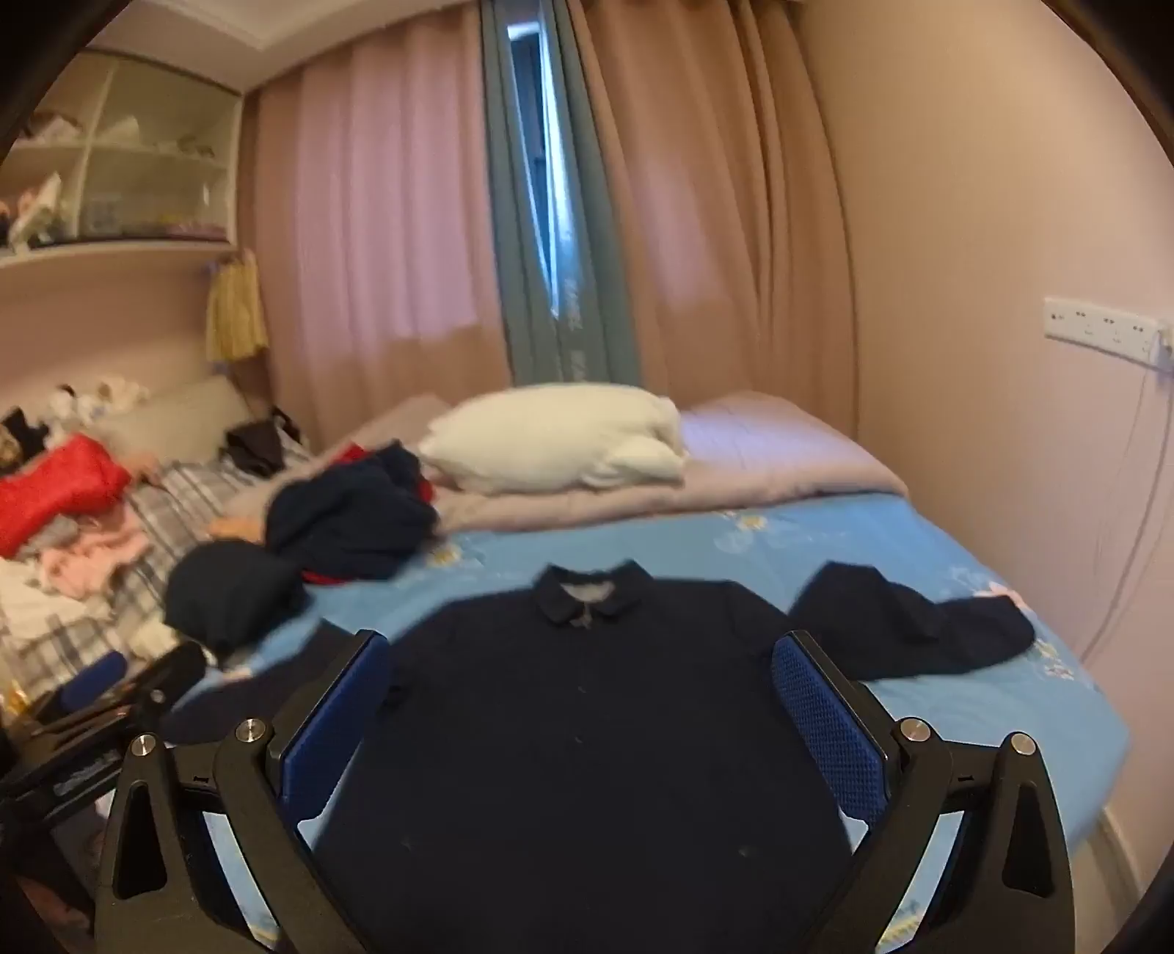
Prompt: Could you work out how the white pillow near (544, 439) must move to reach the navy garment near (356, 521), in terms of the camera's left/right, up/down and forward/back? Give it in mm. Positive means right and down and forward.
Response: [-336, 151, -83]

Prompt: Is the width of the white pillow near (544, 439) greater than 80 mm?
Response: yep

